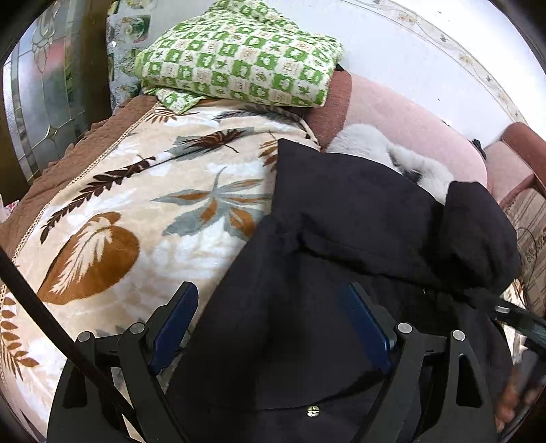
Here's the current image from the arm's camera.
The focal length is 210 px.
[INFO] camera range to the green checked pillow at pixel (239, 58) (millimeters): 330
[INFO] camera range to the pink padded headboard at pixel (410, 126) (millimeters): 437
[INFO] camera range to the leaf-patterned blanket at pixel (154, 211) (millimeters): 219
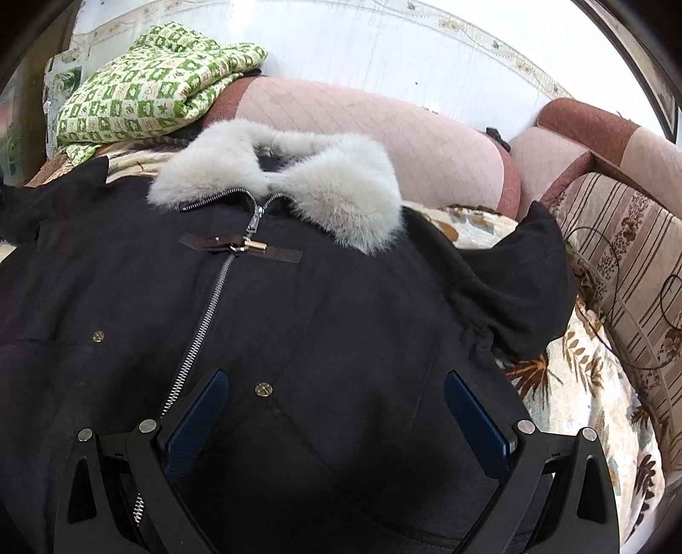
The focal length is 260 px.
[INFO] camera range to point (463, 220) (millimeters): 490
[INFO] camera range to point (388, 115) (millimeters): 448
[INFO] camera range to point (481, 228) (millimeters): 474
